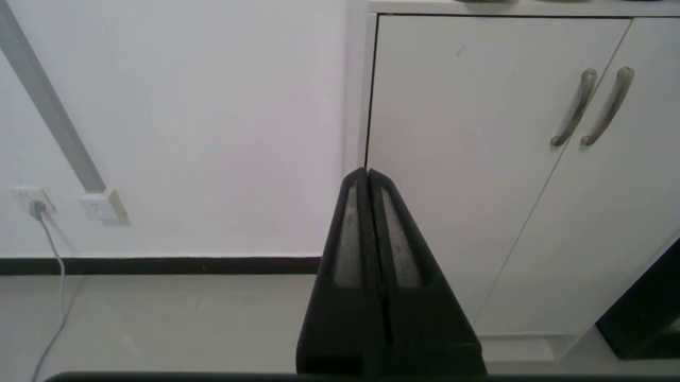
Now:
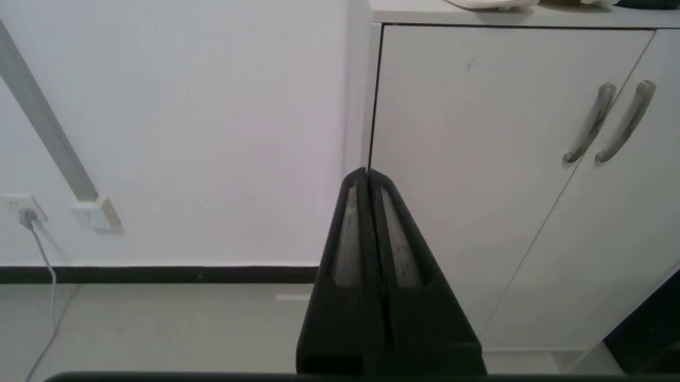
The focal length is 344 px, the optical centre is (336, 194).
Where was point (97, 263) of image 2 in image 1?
[103, 255]
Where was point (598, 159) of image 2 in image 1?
[583, 143]
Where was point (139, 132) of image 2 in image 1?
[146, 124]
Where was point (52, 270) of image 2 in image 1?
[61, 261]
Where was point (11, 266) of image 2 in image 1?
[20, 258]
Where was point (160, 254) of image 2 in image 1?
[165, 245]
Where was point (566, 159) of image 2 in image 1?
[553, 143]
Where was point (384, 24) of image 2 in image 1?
[379, 15]
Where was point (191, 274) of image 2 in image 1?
[195, 265]
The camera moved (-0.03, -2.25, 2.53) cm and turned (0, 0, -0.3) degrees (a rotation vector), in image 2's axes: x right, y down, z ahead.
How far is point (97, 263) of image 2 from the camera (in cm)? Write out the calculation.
In image 1: (103, 255)
Lens distortion: small
With the camera's turn undone = (103, 255) rotated by (0, 0, 0.3) degrees = (103, 254)
Shift in y = 254 - 263 = -9 px, too small to triangulate
Depth by eye ≈ 94.4 cm
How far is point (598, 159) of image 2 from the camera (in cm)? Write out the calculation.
In image 1: (583, 143)
Lens distortion: small
With the camera's turn undone = (583, 143) rotated by (0, 0, 0.3) degrees = (583, 144)
Shift in x = 583 - 598 = -15 px
Pixels from centre = 583 - 336 = 247 px
Depth = (focal length · move right - pixels from centre · move ahead) / shift = (344 · (-0.03) - 247 · 2.53) / (-15) = (-10.32 - 624.91) / (-15) = -635.23 / (-15) = 42.3 cm
